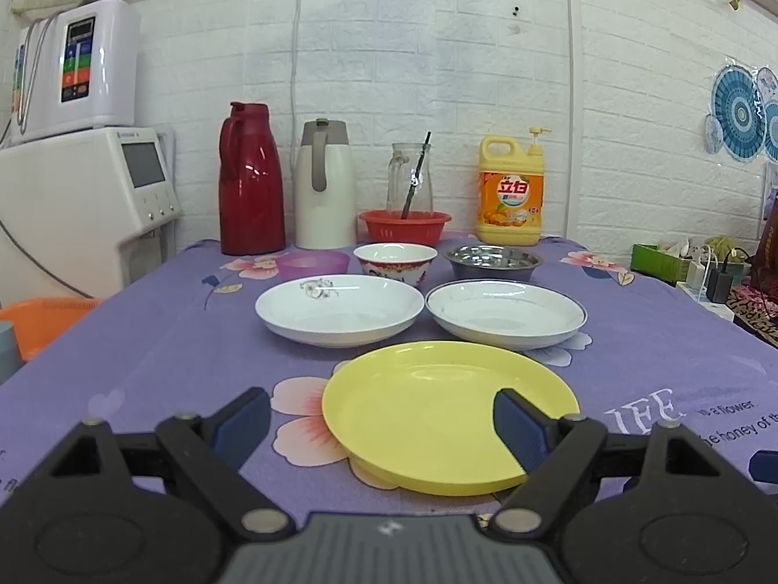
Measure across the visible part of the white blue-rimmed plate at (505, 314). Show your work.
Real span ≈ 16.7 cm
Edges: (425, 298), (579, 329)
Span in the image = √((579 − 425)² + (329 − 298)²) = 157 px
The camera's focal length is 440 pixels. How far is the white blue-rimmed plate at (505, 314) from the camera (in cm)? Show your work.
Depth = focal length × real span ÷ span in the image = 440 × 16.7 ÷ 157 = 46.8 cm
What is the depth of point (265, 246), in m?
0.809
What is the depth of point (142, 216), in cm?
71.4
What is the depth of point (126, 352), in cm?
37.2
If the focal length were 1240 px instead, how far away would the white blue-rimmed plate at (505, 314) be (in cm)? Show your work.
Depth = focal length × real span ÷ span in the image = 1240 × 16.7 ÷ 157 = 131.9 cm
